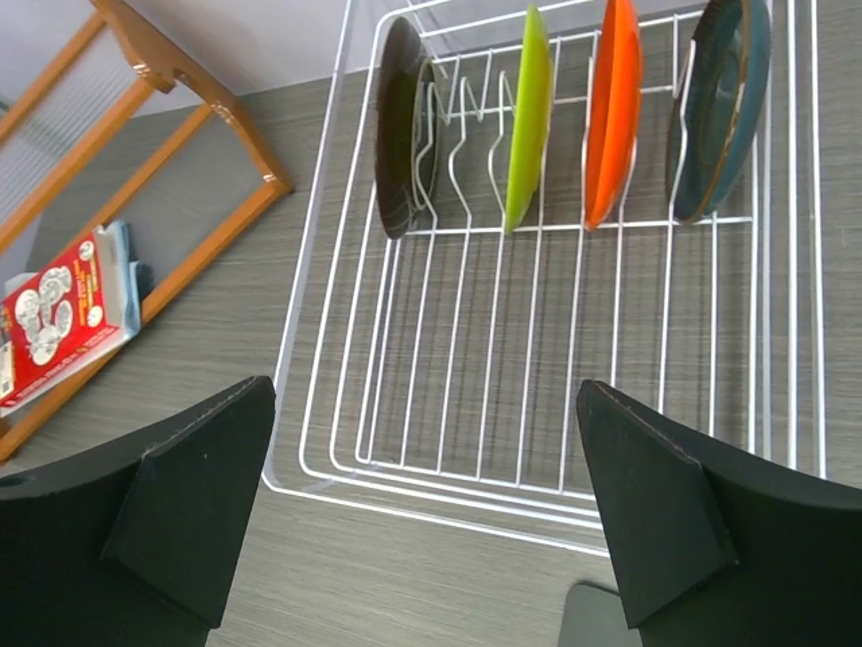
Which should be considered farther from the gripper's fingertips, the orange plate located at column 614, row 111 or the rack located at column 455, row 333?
the rack
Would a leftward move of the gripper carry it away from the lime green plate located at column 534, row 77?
yes
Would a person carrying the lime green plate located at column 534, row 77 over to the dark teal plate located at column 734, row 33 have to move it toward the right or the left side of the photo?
right
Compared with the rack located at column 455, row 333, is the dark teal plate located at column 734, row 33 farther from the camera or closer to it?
closer
